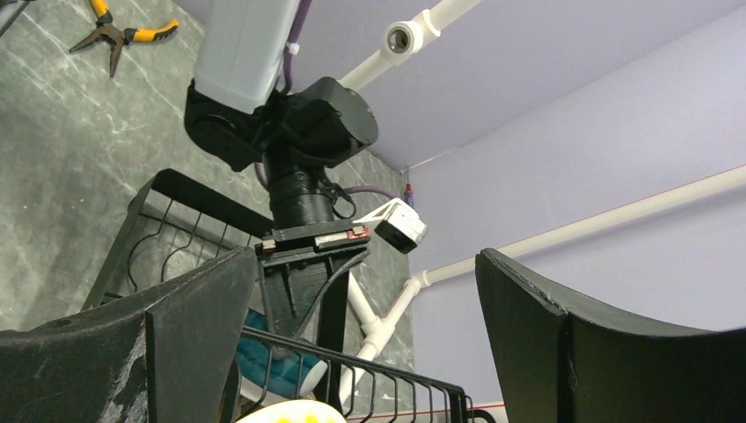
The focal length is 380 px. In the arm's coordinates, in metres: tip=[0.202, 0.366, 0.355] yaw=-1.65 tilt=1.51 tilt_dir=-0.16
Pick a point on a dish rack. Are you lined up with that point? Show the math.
Dish rack: at (185, 225)
Where the gripper would land if it went straight down: (66, 371)
Error right in the image: about 0.055 m
Error up in the image: about 0.177 m
Image right, in the arm's axes = (cos(yaw), sin(yaw)) = (cos(-1.65), sin(-1.65)) = (-0.079, -0.997)
Image up, in the arm's axes = (-sin(yaw), cos(yaw)) = (0.997, -0.079)
Move = error right * image right + error up * image up = 0.055 * (-0.079, -0.997) + 0.177 * (0.997, -0.079) = (0.172, -0.069) m
Target = tip + move = (0.202, 0.366) + (0.172, -0.069) = (0.374, 0.297) m
Length of the move = sqrt(0.172^2 + (-0.069)^2) = 0.185 m
Lined up (within 0.02 m)? 0.185 >= 0.02, so no
